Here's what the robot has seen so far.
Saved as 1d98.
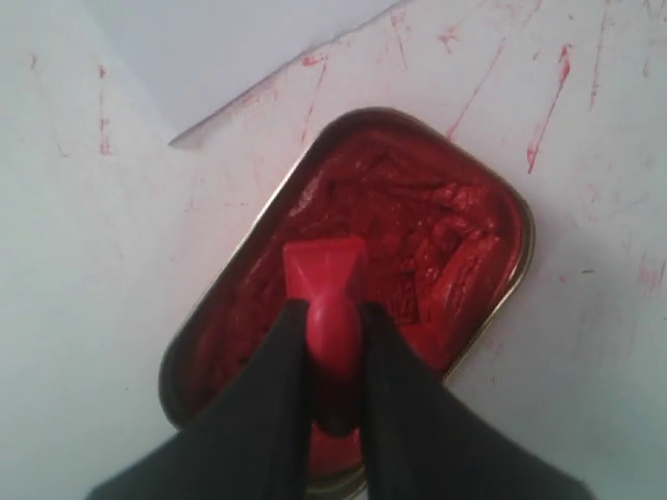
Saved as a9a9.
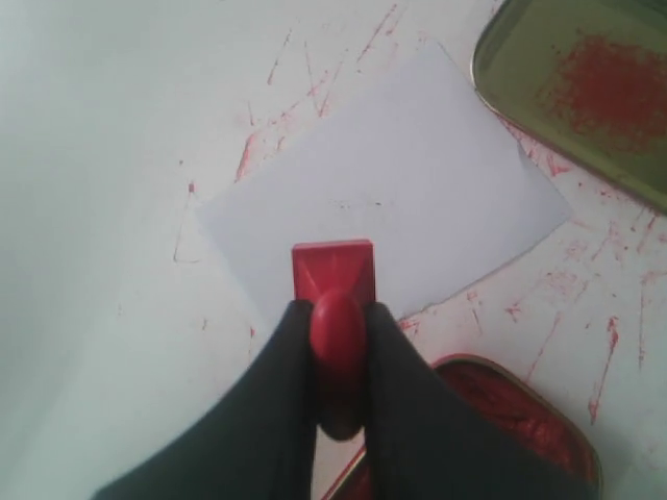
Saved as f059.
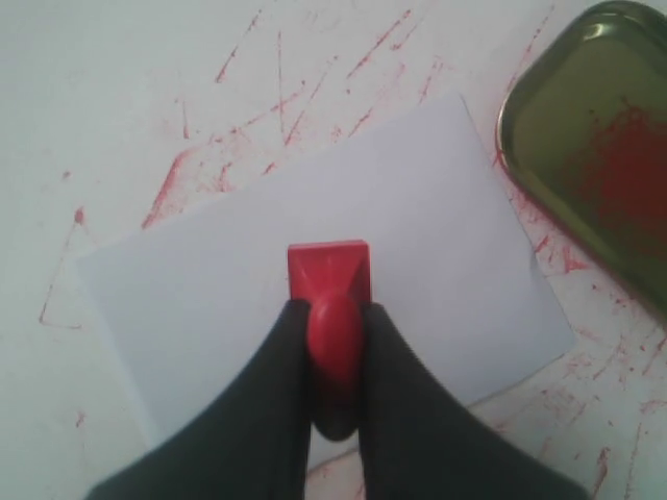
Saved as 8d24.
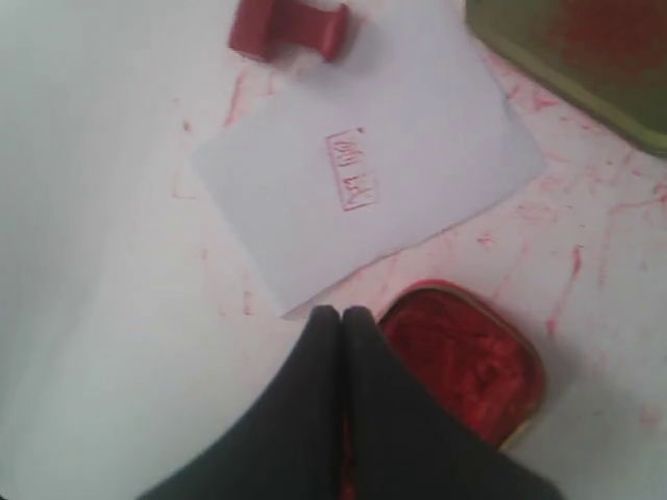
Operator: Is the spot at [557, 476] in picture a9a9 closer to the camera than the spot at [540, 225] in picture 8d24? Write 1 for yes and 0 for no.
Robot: 1
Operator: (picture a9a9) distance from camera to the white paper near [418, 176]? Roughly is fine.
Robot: 25 centimetres
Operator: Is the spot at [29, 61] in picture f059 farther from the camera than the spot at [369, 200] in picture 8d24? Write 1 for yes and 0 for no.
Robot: 0
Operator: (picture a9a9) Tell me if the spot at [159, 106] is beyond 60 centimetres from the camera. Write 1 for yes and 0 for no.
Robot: 0
